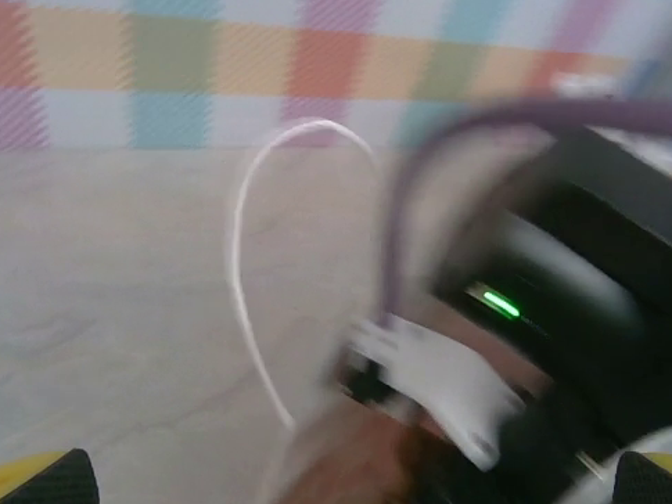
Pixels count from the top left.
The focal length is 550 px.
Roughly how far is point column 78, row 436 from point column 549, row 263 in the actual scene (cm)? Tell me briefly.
40.4 cm or so.

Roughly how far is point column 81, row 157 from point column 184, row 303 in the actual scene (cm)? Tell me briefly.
22.9 cm or so.

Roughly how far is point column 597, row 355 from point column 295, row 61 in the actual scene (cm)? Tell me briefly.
55.3 cm or so.

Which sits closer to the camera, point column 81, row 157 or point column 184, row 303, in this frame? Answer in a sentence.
Point column 184, row 303 is nearer the lens.

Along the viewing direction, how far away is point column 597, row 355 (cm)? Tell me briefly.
Close to 15.8 cm.

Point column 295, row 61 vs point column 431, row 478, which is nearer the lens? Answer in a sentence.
Point column 431, row 478 is nearer the lens.

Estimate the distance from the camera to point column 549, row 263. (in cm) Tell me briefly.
15.2 cm, roughly.

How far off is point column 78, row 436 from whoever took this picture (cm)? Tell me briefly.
Roughly 42.4 cm from the viewpoint.

